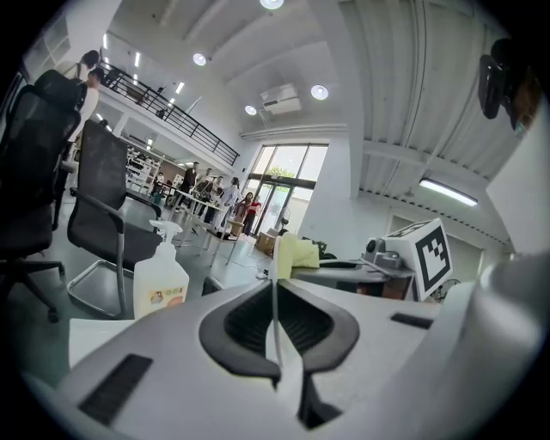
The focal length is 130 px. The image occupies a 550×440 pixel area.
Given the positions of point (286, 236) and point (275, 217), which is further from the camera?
point (275, 217)

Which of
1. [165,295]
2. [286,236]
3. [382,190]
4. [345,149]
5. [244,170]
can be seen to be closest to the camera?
[286,236]

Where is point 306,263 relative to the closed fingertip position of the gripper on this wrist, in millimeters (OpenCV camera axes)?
(32, 2, 36)

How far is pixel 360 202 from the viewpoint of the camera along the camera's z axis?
10.657ft

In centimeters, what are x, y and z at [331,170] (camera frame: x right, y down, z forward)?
(189.2, -150.5, 385.8)

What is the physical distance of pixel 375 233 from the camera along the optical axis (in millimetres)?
2909

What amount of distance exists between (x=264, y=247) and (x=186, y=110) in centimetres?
588.5

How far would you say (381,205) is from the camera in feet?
9.71

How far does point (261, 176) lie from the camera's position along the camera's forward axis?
5.54m

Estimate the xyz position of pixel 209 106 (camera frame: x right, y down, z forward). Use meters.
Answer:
(-2.639, -4.582, 4.100)

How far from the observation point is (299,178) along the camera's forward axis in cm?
467.6

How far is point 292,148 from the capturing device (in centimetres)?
518.2

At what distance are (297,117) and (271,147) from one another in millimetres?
1797

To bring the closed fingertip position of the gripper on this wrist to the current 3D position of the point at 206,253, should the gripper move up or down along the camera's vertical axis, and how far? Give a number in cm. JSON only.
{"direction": "down", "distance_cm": 53.0}

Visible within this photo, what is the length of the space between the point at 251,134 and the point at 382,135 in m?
5.77

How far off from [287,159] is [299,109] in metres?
2.03

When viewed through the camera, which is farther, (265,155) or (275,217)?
(265,155)

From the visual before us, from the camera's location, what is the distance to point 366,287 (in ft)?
0.35

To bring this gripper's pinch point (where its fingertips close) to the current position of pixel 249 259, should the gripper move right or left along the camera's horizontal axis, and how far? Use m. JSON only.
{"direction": "left", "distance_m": 0.477}

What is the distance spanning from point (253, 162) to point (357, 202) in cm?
467.7

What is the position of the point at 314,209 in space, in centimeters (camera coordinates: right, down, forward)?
(126.7, -23.8, 386.9)

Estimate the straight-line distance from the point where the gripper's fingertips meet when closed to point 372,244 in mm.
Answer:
141

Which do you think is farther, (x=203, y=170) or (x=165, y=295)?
(x=203, y=170)

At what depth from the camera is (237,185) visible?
154.67 inches

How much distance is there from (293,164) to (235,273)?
4552 millimetres

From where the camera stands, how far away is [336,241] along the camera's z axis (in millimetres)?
3327

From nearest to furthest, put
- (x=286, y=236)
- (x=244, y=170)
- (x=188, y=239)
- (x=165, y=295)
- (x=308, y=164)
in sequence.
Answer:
(x=286, y=236) < (x=165, y=295) < (x=188, y=239) < (x=308, y=164) < (x=244, y=170)
